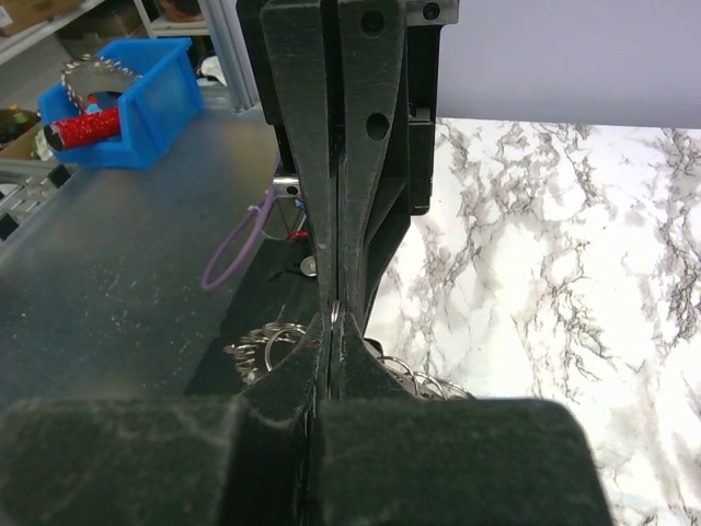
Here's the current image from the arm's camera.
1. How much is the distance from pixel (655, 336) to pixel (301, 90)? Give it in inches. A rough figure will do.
16 in.
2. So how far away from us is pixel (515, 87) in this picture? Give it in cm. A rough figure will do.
65 cm.
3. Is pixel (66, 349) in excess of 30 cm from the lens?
Yes.
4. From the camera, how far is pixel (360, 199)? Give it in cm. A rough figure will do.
15 cm.
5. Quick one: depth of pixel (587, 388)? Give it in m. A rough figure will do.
0.38 m.
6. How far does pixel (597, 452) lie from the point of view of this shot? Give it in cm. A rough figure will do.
34 cm.
